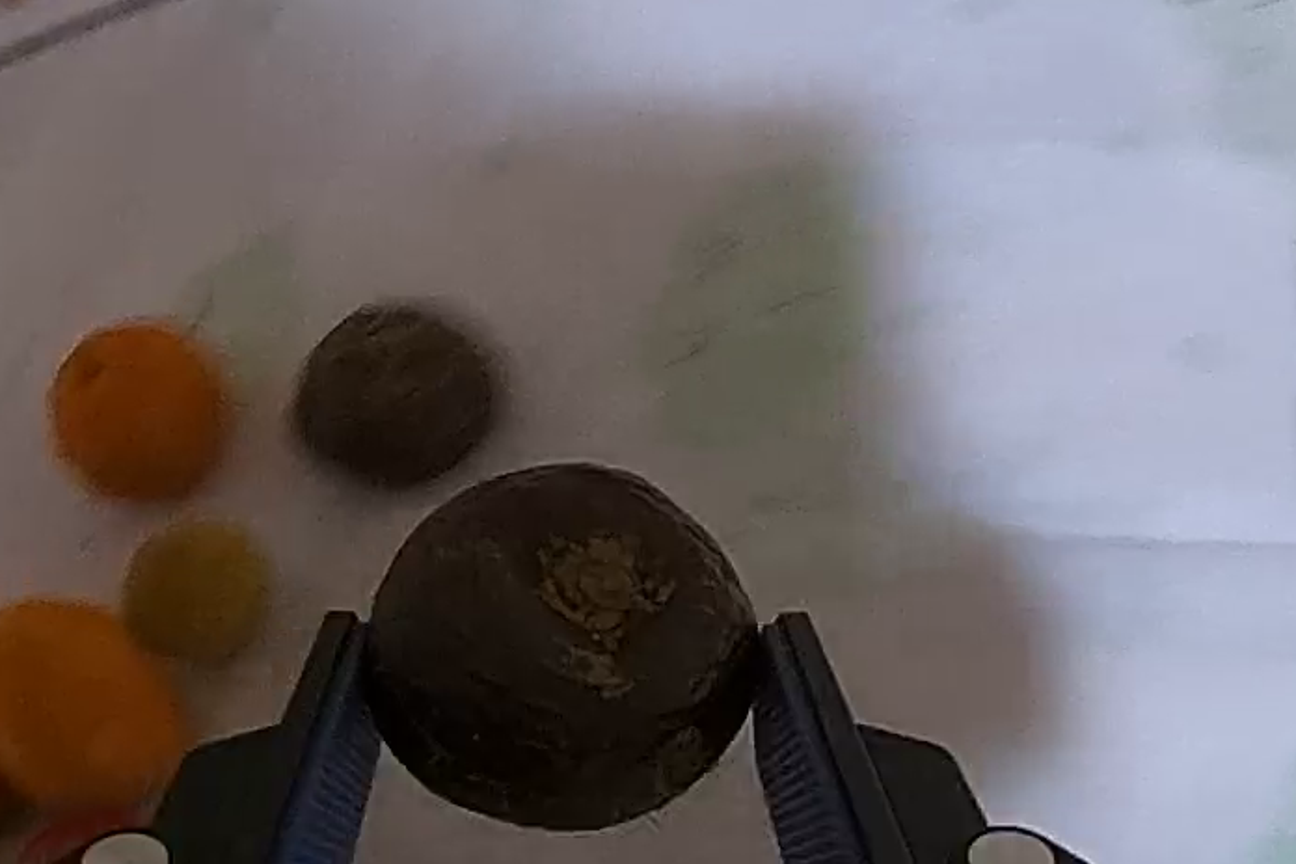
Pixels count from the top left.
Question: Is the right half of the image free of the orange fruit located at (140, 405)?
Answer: yes

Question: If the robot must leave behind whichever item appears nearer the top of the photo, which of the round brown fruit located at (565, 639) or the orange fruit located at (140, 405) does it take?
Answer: the round brown fruit

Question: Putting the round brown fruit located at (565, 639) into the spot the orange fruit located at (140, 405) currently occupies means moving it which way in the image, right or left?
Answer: left

